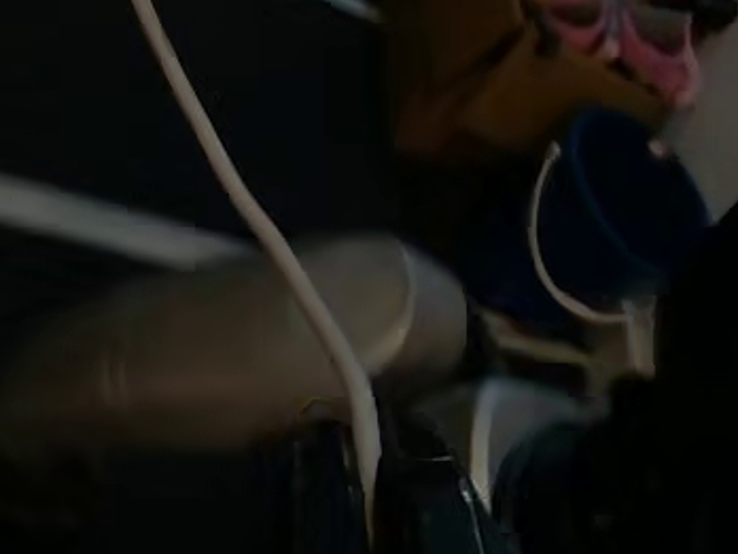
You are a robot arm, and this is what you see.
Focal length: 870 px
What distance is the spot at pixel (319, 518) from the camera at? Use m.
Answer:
0.08 m
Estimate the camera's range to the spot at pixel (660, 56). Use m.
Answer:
1.31 m
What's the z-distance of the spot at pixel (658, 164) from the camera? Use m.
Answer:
1.33 m
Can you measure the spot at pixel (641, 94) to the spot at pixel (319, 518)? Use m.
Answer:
1.30 m
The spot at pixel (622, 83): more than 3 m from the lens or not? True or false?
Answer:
false
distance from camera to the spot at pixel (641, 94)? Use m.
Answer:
1.29 m
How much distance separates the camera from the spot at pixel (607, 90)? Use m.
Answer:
1.28 m
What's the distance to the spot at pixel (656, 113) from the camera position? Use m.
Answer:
1.32 m
